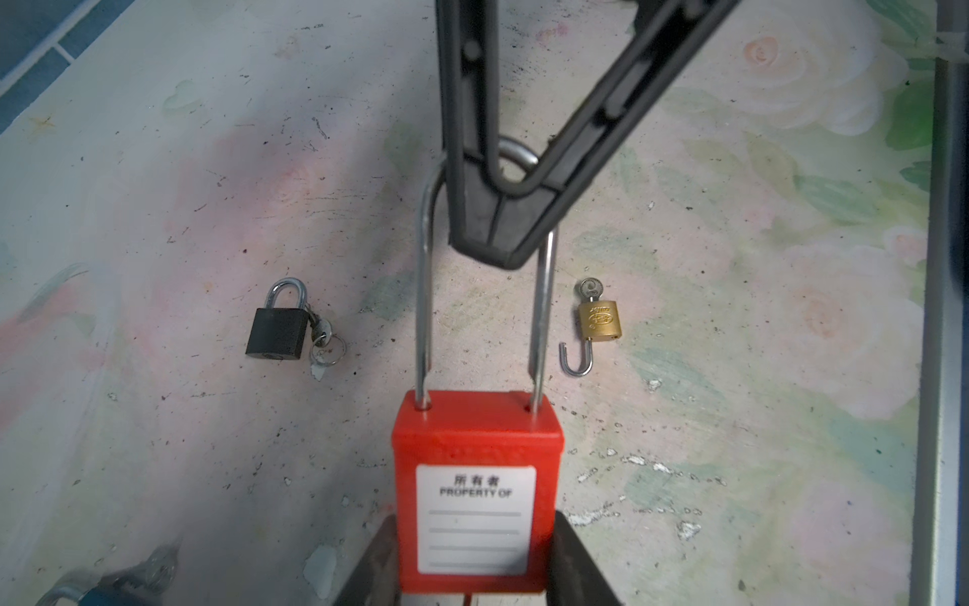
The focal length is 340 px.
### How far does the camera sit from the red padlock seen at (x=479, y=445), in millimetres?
75 mm

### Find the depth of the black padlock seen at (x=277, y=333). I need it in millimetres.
207 mm

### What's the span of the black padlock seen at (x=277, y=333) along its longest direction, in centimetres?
5.5 cm

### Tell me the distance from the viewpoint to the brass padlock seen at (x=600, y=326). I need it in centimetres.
19.1 cm

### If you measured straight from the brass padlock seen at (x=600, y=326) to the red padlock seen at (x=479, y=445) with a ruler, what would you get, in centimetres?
13.8 cm

